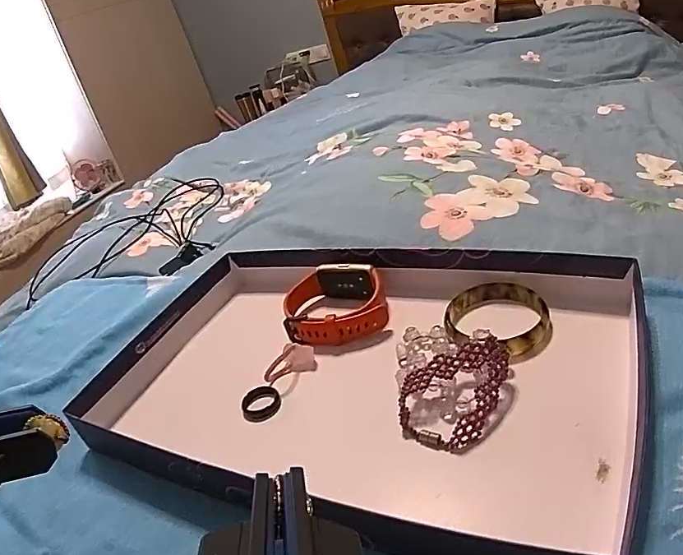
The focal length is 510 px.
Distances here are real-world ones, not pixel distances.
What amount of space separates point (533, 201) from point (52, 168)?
263.2 cm

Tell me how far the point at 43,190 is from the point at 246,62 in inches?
52.41

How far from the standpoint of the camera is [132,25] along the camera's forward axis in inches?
94.92

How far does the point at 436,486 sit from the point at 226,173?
1066 millimetres

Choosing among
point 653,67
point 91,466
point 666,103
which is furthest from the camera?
point 653,67

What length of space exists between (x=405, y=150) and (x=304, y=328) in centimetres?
47.9

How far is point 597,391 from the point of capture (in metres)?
0.220

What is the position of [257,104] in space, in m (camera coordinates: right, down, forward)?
(-0.403, -0.900, 2.479)

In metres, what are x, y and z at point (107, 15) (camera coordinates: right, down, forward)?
(-1.183, -1.485, 2.268)

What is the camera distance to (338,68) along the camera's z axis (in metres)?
2.360

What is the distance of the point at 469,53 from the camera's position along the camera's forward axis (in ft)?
5.385

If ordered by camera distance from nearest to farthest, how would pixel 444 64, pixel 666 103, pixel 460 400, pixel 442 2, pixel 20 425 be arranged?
1. pixel 20 425
2. pixel 460 400
3. pixel 666 103
4. pixel 444 64
5. pixel 442 2

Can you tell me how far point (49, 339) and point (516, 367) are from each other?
0.416m

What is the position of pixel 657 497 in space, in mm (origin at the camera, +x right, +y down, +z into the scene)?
(133, 81, 163)

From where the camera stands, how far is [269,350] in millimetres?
319

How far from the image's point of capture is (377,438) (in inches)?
9.14

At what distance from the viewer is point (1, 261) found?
1860 millimetres

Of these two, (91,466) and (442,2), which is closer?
(91,466)

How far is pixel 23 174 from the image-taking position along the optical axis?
2205mm

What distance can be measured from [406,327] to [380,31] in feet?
7.206

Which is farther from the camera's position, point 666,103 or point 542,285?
point 666,103

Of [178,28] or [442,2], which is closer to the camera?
[442,2]

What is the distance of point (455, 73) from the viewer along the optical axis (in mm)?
1269
